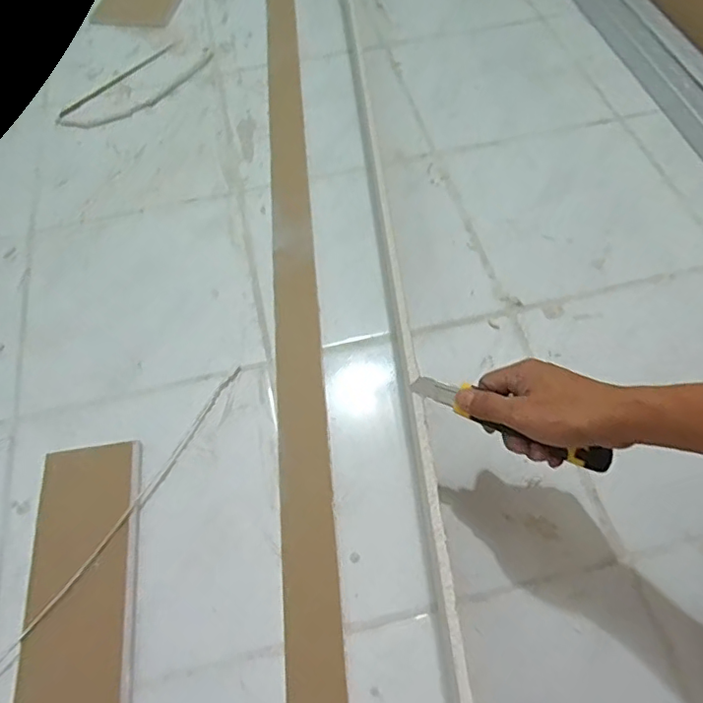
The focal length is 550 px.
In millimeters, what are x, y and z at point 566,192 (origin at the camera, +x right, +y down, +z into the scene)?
(307, -227, 788)

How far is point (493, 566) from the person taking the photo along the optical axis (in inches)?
21.16

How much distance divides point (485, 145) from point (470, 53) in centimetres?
24.5

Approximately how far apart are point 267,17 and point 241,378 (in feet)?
2.480

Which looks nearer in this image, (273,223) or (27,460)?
(27,460)

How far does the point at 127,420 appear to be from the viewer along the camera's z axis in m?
0.636

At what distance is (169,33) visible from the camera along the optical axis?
1025 mm

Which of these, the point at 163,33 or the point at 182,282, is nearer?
the point at 182,282

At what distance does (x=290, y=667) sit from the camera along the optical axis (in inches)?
19.72

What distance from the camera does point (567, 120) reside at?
868 mm

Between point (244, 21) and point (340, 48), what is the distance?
20.6 cm

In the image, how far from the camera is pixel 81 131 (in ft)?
2.914

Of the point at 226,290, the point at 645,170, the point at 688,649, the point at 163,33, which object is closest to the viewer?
the point at 688,649

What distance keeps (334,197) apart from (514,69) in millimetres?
420

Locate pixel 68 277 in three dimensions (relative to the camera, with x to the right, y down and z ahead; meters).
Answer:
(-0.381, -0.100, 0.742)

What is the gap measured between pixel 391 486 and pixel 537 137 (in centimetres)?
59.9

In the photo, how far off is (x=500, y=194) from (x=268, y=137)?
14.57 inches

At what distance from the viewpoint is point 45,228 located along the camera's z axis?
30.79 inches

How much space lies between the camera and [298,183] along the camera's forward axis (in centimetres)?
78.7

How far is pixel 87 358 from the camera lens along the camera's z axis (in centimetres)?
68.5

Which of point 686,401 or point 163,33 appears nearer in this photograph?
point 686,401

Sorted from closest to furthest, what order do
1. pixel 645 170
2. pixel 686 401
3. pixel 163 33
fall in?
pixel 686 401, pixel 645 170, pixel 163 33

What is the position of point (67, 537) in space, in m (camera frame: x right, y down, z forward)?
(-0.284, 0.185, 0.551)
